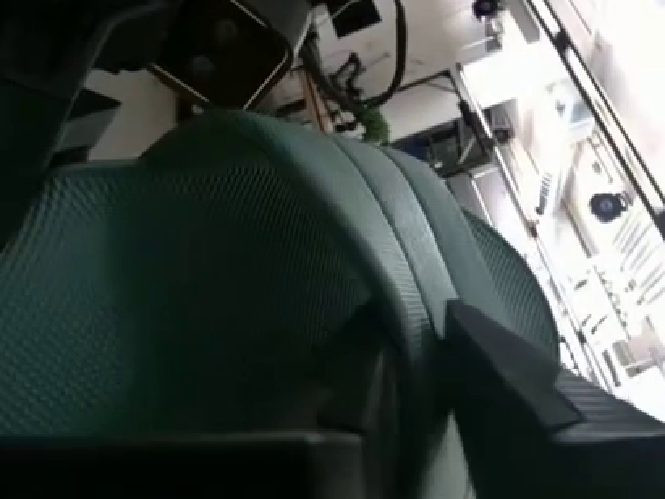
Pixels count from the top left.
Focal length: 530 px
The distance from the camera to the point at (426, 350) is nine centimetres.
The camera sees the point at (478, 431) at a depth of eight centimetres.
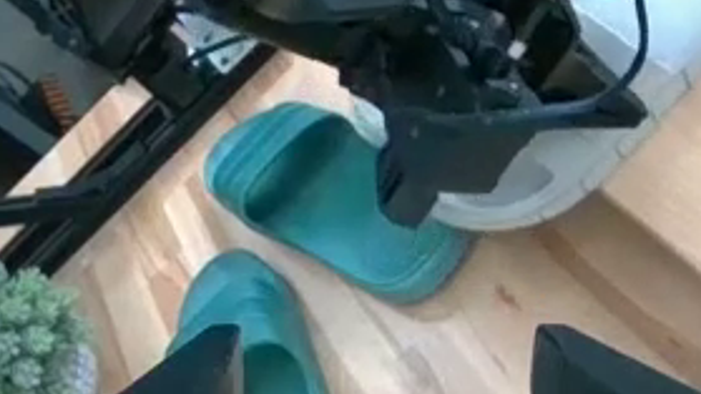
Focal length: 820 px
The distance from the camera to the point at (144, 184) is seventy-seven centimetres.
The camera sees the point at (503, 237) at a depth of fifty-one centimetres.
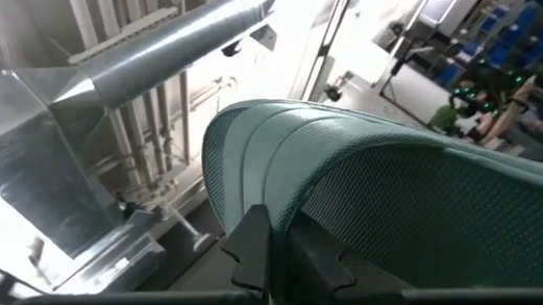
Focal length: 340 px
The distance from the camera to the point at (13, 101) is one hundred forty-three centimetres.
The camera sees the point at (127, 206) at a depth of two hundred ninety-five centimetres.
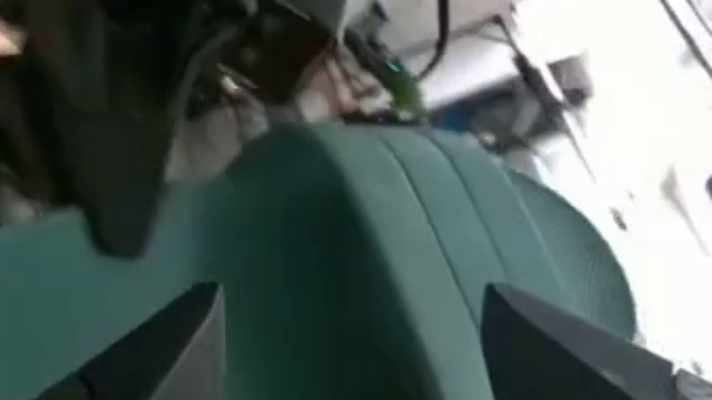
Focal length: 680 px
The distance from the camera to the point at (491, 112) is five hundred seventeen centimetres.
The camera sees the point at (194, 62) at a depth of nineteen centimetres.
